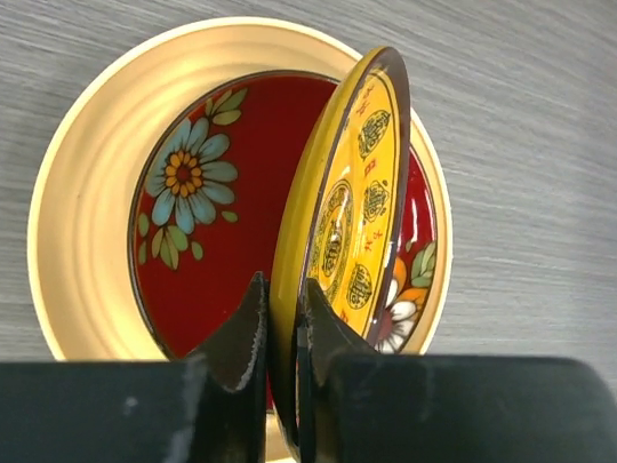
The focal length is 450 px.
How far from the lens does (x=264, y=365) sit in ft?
0.319

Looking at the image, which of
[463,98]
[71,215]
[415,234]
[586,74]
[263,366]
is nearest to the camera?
[263,366]

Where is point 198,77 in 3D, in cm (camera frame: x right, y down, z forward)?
(-4.8, -6.8, 19.5)

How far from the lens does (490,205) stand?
0.971 feet

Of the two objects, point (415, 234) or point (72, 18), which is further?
point (415, 234)

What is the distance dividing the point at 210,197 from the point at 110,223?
45 mm

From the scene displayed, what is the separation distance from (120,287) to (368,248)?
4.41 inches

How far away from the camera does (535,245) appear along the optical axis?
0.317 m

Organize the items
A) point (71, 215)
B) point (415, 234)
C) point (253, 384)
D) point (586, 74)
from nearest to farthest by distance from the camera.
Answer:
point (253, 384) → point (71, 215) → point (415, 234) → point (586, 74)

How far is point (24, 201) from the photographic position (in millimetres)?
176

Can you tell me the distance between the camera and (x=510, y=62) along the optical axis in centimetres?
30.4

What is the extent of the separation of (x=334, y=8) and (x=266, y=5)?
0.040m

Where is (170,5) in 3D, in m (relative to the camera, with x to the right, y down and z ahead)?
(-0.063, -0.103, 0.202)

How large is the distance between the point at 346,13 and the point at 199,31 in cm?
9.8

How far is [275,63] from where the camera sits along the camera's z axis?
0.207 meters

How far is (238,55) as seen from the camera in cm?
19.8

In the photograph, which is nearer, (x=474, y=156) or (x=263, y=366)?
(x=263, y=366)

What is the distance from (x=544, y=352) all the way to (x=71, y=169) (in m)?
0.321

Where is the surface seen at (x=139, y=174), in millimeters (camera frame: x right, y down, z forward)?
(-73, -25, 193)

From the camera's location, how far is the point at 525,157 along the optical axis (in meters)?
0.311

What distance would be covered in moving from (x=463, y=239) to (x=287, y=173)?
0.131 metres

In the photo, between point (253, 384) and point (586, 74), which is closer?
point (253, 384)

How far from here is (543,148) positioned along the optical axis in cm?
32.0
